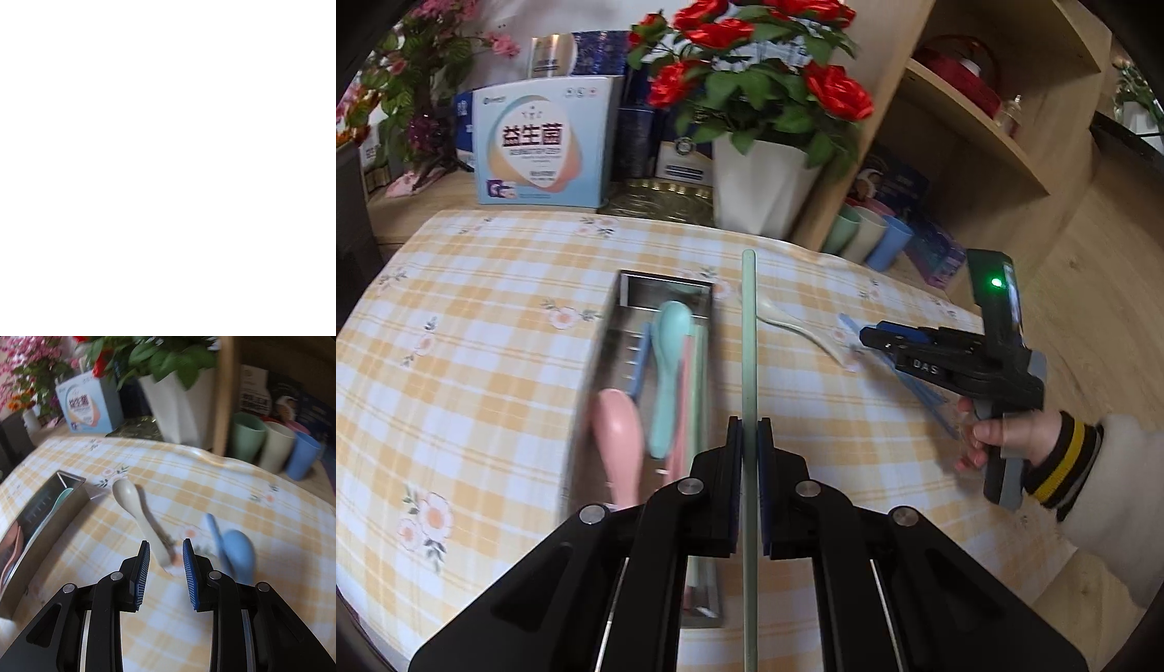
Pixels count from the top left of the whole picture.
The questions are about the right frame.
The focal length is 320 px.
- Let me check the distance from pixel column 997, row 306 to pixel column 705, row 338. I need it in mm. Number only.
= 229
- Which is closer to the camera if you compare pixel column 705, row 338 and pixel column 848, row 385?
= pixel column 705, row 338
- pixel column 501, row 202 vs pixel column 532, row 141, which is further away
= pixel column 501, row 202
